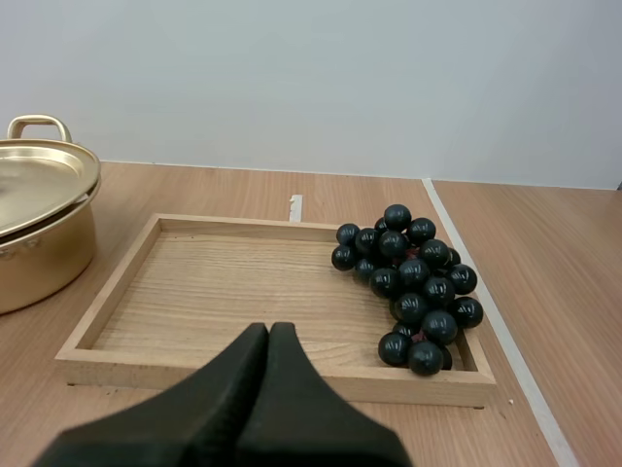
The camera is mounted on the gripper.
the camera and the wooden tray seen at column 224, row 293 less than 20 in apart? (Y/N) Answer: Y
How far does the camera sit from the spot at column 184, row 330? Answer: around 10.2 in
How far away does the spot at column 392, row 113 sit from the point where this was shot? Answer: around 17.2 in
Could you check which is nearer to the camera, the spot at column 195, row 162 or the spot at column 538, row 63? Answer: the spot at column 538, row 63
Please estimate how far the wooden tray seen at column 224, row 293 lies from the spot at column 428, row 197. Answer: around 10.8 in
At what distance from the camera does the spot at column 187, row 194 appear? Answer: around 16.7 in
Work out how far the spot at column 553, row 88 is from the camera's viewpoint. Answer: around 16.5 in
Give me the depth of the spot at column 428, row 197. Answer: around 17.7 in
